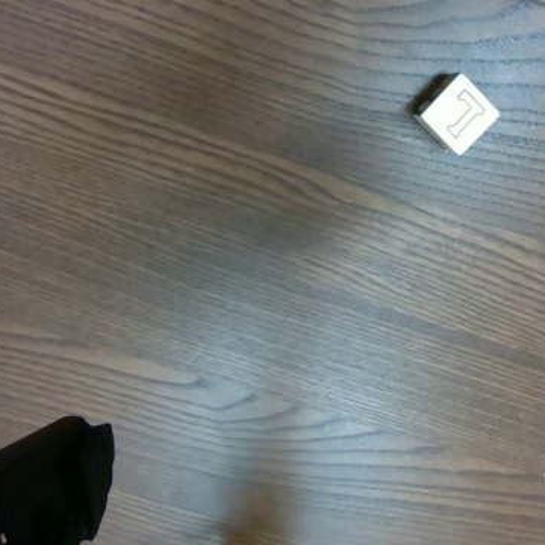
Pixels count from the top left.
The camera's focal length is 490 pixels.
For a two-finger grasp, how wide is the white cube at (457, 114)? Approximately 31 mm
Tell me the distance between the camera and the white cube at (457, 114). Approximately 253 mm
